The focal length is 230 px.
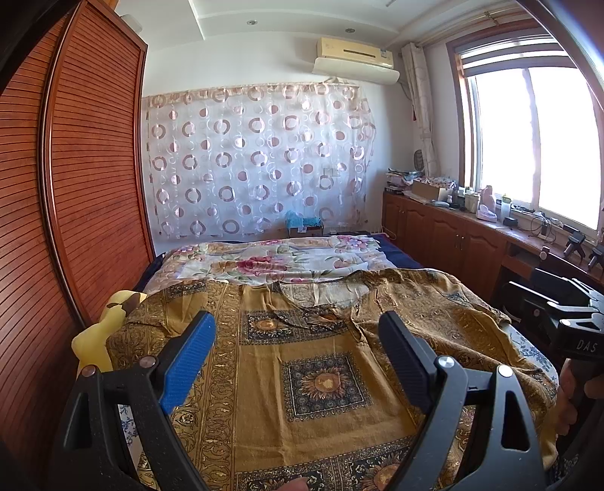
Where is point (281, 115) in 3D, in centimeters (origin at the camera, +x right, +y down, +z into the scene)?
(-13.0, -123.3, 181.3)

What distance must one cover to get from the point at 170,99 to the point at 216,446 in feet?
7.790

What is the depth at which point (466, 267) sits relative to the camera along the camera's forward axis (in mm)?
1261

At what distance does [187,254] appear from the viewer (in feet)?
4.144

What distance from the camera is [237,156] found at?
1876 mm

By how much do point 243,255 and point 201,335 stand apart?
124.2 centimetres

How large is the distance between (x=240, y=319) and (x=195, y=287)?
0.357 feet

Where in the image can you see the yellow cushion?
(96,336)

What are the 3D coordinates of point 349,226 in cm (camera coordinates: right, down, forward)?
(52.7, -27.5, 226.2)

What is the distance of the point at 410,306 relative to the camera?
394 mm

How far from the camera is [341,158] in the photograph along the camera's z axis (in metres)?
2.026

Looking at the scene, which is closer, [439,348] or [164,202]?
[439,348]

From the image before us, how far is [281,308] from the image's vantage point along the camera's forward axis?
40.8cm

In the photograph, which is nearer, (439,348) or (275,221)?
(439,348)

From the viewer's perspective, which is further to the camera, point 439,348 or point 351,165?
point 351,165

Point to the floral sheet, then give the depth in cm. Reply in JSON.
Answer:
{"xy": [279, 260], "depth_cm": 124.4}

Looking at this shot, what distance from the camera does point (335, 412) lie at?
0.707 ft

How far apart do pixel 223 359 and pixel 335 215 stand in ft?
6.715

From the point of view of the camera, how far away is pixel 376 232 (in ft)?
7.688
